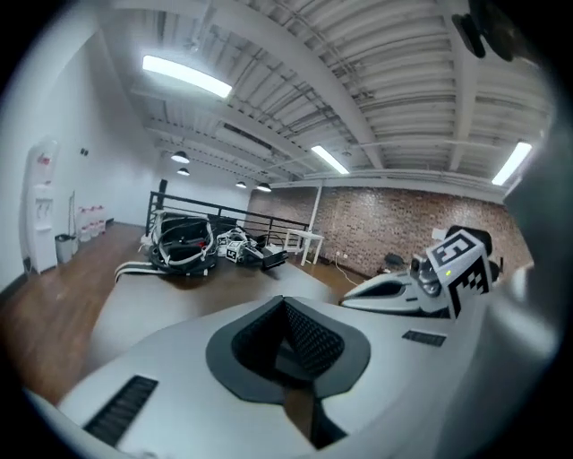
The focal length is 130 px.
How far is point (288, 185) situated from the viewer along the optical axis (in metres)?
5.20

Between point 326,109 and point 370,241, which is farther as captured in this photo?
point 370,241

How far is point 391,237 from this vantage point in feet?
8.18

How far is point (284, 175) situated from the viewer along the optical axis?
194.04 inches

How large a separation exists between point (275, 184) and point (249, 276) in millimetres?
5457

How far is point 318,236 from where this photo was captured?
3.21 m

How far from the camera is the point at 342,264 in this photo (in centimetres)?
327.7

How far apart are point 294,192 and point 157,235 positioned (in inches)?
192.14

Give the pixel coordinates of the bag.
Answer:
(182, 241)

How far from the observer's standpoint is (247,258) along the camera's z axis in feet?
2.14

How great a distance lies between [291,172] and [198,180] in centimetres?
394.6

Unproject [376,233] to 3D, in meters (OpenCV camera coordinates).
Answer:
(2.197, 0.228, 2.777)

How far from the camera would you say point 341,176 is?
3494 mm

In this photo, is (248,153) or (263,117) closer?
(263,117)

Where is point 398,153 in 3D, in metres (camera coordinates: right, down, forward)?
(2.431, -1.466, 2.106)

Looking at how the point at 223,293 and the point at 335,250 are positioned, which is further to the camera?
the point at 335,250

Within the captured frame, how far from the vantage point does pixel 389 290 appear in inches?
6.22

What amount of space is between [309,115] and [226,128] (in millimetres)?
1761
